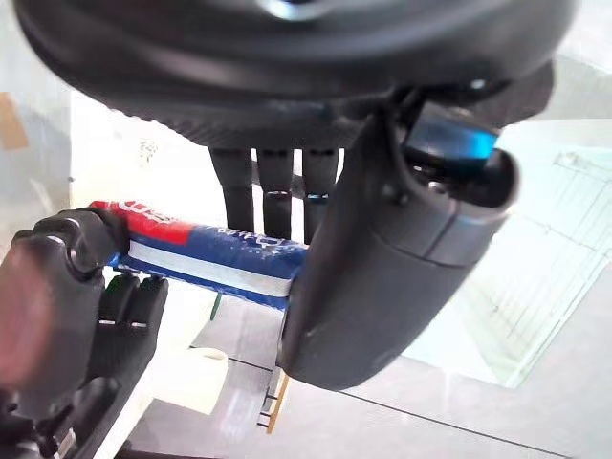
what is distance of the surface at [30, 391] to the camera
Reply in plain English.
Answer: About 10.7 cm from the camera.
What's the depth to the surface at [32, 329]? Reply in plain English.
Answer: Somewhere near 10.8 cm.
From where this photo was taken, how far away is the surface at [437, 295]? Reply in plain English.
Answer: Somewhere near 6.0 cm.
Say which is nearer to the lens: the surface at [62, 305] or the surface at [557, 441]. Reply in plain English.
Answer: Should be the surface at [62, 305].
Can you tell how far the surface at [407, 61] is from the camera? Reply in plain English.
Answer: Close to 4.3 cm.
I'm wondering how far the surface at [32, 329] is from the surface at [557, 441]. Reply in plain English.
Answer: About 116.3 cm.
Less than 190 cm from the camera: is that where the surface at [536, 437] is?
Answer: yes
